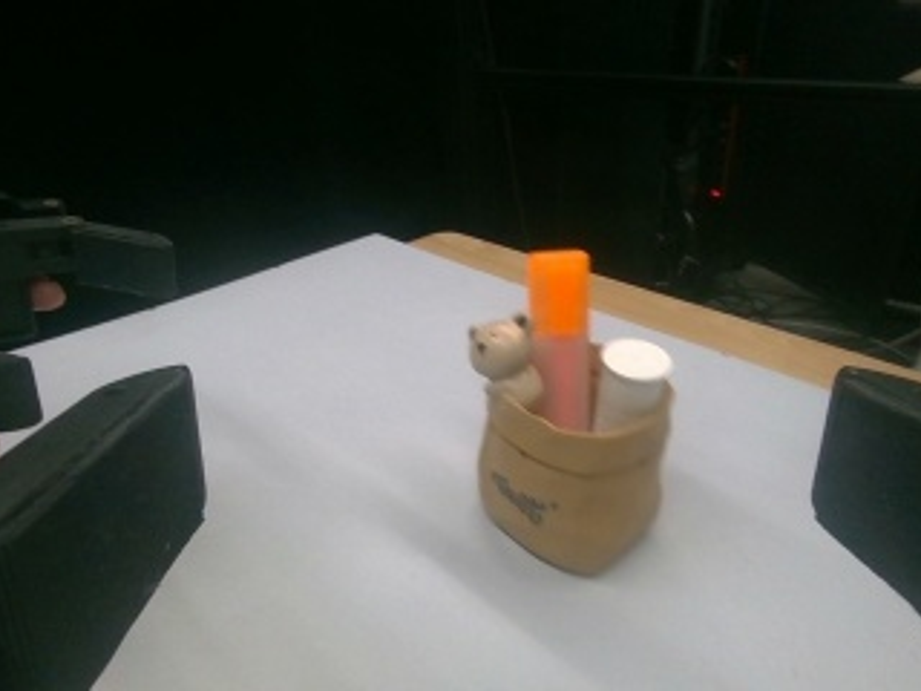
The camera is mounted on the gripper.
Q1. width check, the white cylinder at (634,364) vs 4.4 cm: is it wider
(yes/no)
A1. No.

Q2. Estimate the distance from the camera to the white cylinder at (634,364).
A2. Around 24.0 cm.

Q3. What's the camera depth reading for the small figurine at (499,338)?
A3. Around 25.6 cm.

